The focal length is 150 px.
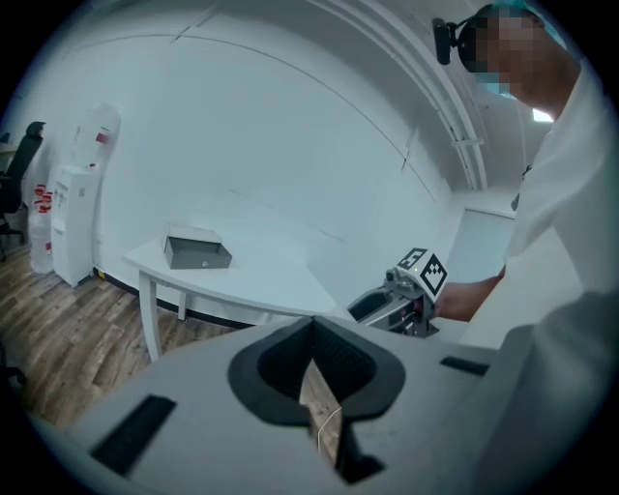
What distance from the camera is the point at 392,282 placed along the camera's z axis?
0.249 meters

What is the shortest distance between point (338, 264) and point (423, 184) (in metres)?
1.428

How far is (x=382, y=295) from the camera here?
25.3 cm

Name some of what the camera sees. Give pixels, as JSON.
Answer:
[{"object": "white appliance", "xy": [73, 208]}, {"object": "box", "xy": [196, 251]}]

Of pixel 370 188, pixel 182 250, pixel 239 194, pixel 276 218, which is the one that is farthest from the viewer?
pixel 370 188

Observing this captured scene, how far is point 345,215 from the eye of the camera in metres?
1.140

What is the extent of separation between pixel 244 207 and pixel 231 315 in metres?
0.853

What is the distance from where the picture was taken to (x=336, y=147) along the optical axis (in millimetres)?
958

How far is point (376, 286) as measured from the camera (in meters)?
1.519

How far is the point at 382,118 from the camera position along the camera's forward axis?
1.010 meters

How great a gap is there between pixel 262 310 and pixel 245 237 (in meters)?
0.592

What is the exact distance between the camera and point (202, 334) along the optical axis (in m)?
0.846

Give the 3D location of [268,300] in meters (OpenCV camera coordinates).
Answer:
(-0.150, 0.190, 0.485)

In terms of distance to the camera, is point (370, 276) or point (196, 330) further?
point (370, 276)

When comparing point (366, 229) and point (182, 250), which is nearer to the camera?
point (182, 250)

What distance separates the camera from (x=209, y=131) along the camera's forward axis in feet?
2.126

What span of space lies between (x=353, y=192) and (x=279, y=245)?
0.718 meters

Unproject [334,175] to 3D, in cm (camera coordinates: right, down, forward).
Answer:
(17.3, -53.2, 101.7)
